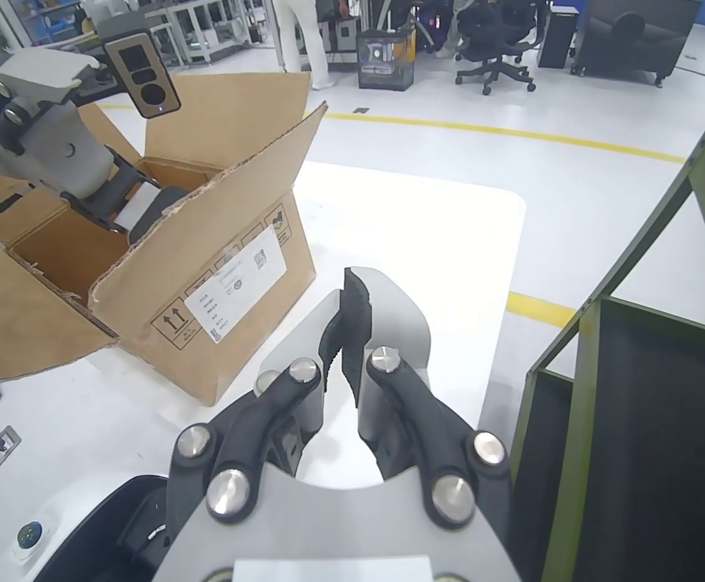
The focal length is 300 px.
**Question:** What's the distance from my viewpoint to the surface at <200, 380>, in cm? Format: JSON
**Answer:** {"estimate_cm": 32.3}

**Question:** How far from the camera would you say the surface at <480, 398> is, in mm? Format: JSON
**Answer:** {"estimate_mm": 327}

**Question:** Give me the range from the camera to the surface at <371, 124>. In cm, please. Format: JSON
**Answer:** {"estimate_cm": 227.8}

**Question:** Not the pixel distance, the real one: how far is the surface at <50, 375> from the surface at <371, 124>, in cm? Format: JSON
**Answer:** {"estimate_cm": 239.9}

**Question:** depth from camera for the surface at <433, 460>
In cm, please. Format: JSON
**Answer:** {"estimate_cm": 6.1}

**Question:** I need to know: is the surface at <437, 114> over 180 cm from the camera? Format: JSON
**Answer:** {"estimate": true}

